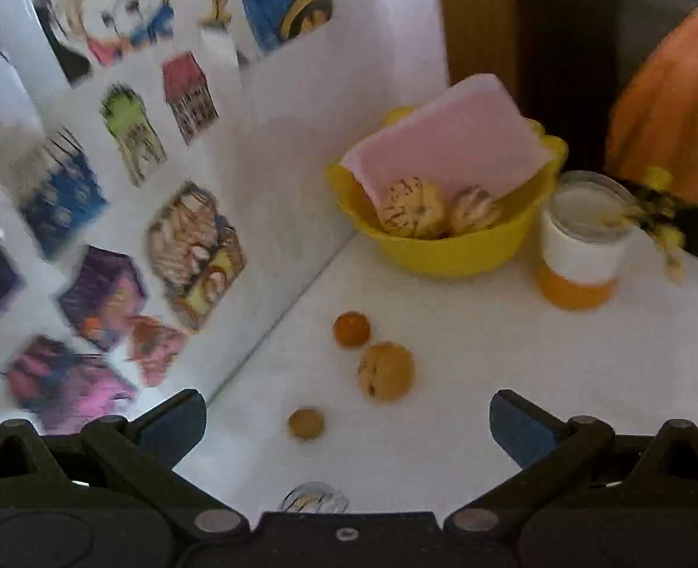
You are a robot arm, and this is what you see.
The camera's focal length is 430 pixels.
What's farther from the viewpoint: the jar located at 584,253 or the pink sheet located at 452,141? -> the pink sheet
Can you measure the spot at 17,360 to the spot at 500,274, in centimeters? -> about 40.9 centimeters
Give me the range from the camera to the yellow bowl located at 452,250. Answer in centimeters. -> about 34.9 centimeters
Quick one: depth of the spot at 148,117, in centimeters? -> about 24.9 centimeters
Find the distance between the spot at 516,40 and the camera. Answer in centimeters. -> about 36.7 centimeters
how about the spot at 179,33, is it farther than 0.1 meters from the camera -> yes
